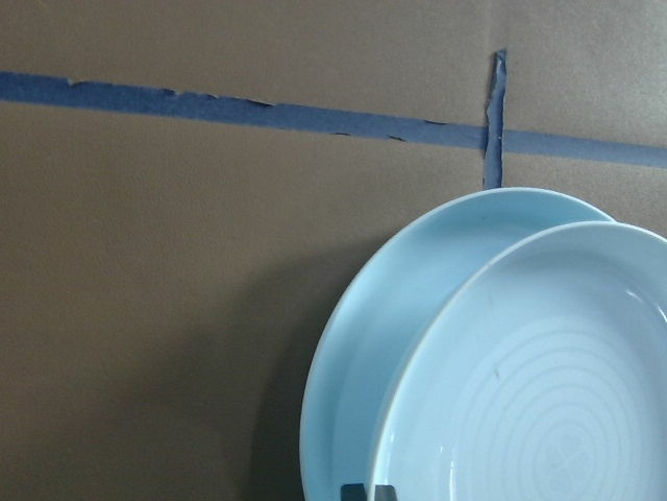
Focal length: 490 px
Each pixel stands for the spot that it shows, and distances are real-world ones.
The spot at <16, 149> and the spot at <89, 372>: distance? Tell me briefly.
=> Somewhere around 3.0 in.
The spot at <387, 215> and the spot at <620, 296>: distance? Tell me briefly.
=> Somewhere around 3.7 in.
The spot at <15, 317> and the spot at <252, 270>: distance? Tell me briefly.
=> Somewhere around 3.0 in.
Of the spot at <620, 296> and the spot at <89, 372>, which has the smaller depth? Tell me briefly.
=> The spot at <89, 372> is closer to the camera.
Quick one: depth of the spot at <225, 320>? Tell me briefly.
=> Close to 7.0 in.
